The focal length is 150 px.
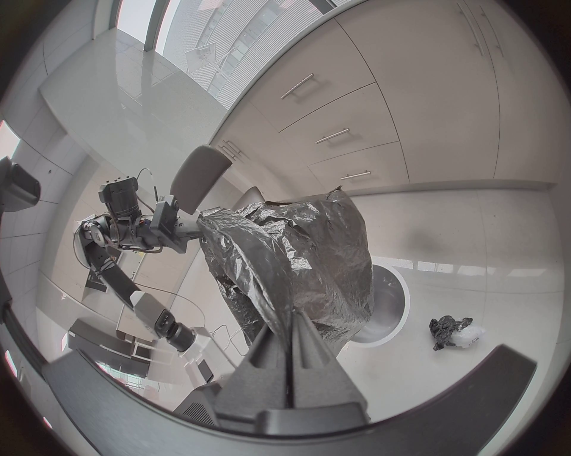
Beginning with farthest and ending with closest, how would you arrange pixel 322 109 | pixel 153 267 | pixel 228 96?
pixel 153 267, pixel 228 96, pixel 322 109

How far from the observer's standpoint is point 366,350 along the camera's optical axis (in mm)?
436

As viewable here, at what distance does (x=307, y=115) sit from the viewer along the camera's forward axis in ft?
1.668

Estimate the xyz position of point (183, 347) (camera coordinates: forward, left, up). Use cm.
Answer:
(35.1, 32.2, -37.8)

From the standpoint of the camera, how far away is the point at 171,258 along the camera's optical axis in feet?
7.005

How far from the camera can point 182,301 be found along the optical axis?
1887mm

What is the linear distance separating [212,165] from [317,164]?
54.1 cm

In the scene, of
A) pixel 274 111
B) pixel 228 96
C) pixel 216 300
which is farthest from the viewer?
pixel 216 300

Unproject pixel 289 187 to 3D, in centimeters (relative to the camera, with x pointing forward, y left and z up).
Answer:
(101.8, -2.8, 27.2)

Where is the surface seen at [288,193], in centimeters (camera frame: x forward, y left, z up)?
(108.5, -2.7, 24.9)

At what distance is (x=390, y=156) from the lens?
1.632ft

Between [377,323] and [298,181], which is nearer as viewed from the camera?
[377,323]

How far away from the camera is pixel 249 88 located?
455mm

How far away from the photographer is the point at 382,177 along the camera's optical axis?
0.608m

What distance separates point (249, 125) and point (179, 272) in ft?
8.462

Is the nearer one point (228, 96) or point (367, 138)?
point (367, 138)

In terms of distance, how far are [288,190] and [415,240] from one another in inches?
31.46

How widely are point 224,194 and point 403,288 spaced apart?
1.335 m

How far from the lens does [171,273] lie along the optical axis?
2138 mm

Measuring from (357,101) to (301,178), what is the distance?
1.736 ft

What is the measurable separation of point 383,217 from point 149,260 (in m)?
2.942

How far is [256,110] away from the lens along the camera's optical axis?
55.9 centimetres
